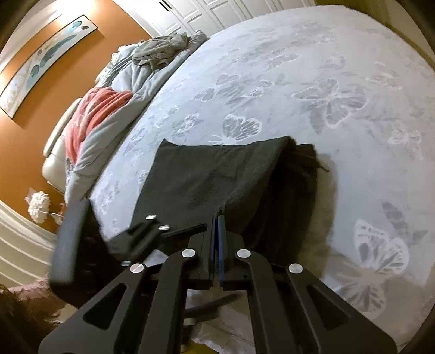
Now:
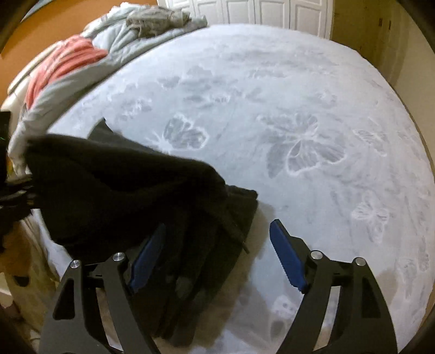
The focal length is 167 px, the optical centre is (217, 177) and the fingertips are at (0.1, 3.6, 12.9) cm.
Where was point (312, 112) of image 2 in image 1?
[329, 77]
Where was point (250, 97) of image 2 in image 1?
[278, 83]
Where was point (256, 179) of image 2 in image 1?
[309, 138]
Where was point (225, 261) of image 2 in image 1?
[305, 208]
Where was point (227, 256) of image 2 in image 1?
[306, 202]
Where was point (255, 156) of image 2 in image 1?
[301, 124]
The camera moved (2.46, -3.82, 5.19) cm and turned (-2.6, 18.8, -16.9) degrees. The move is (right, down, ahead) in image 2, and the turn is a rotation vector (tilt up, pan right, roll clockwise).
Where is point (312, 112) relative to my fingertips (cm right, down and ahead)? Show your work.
Same point in image 1: (329, 77)
Lens distortion: too large to triangulate
Estimated depth ≈ 25.4 cm
Right of the camera ≈ 17.5 cm
Down from the camera ≈ -11.9 cm
From the fingertips = (right, down, depth) - fingertips = (17.5, -11.9, 25.4) - (0.1, 3.6, 12.9) = (17.4, -15.5, 12.5) cm
Between the fingers? no
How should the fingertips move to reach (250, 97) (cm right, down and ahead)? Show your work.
Same point in image 1: (278, 83)
Lens distortion: too large to triangulate
Estimated depth ≈ 29.2 cm
Right of the camera ≈ 6.4 cm
Down from the camera ≈ -15.4 cm
From the fingertips = (right, down, depth) - fingertips = (6.4, -15.4, 29.2) - (0.1, 3.6, 12.9) = (6.3, -19.0, 16.3) cm
Between the fingers? no
